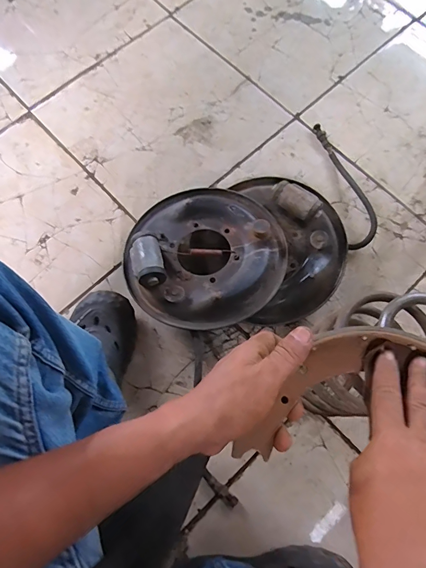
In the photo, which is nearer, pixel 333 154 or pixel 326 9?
pixel 333 154

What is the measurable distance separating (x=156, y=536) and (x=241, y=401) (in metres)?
0.26

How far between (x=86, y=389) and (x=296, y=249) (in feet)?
1.38

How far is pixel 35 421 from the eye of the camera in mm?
295

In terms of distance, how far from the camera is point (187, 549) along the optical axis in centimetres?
58.5

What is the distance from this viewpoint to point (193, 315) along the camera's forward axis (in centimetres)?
60.3

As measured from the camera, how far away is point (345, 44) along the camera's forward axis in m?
0.86

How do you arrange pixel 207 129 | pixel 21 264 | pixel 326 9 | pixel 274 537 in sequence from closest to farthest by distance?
pixel 274 537, pixel 21 264, pixel 207 129, pixel 326 9

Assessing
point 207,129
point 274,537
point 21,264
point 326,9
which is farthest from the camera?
point 326,9

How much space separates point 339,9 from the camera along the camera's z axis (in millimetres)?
885

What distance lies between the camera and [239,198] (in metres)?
0.70

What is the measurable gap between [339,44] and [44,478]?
0.98 m

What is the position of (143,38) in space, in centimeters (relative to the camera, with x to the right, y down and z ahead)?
(-15.9, -56.0, 87.4)

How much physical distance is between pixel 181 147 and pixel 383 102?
0.44 m

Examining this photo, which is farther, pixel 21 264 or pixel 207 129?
pixel 207 129

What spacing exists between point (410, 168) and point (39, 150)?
75.0 centimetres

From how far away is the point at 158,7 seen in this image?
88.5 centimetres

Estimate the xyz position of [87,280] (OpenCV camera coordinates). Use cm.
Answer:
(-23.5, -0.7, 71.7)

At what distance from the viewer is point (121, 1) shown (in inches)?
34.86

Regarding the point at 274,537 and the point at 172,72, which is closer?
the point at 274,537

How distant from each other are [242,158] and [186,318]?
36.9 centimetres

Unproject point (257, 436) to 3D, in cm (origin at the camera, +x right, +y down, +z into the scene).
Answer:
(3.7, 12.6, 31.8)

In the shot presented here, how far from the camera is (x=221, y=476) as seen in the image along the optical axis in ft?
2.00
